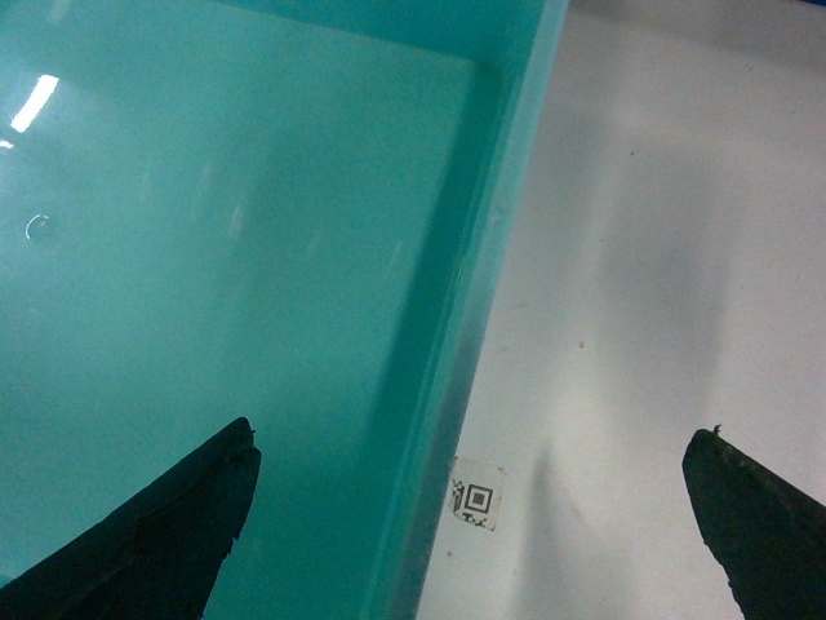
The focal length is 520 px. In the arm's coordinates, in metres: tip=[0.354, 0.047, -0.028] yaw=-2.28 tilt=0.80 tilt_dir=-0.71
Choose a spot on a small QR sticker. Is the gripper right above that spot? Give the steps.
Small QR sticker: at (475, 495)
Going straight down, the gripper lands at: (453, 449)
Offset right in the picture ~ 0.007 m
Offset up in the picture ~ -0.014 m
Picture right, in the arm's axes = (cos(yaw), sin(yaw)) = (cos(-2.28), sin(-2.28)) = (-0.651, -0.759)
Picture up, in the arm's axes = (-sin(yaw), cos(yaw)) = (0.759, -0.651)
Move = offset right * picture right + offset up * picture up = 0.007 * (-0.651, -0.759) + (-0.014) * (0.759, -0.651) = (-0.015, 0.004) m
New position = tip + move = (0.354, 0.047) + (-0.015, 0.004) = (0.339, 0.051) m
Distance to move = sqrt((-0.015)**2 + 0.004**2) = 0.016 m
Lined up (within 0.02 m)? 0.016 < 0.02, so yes
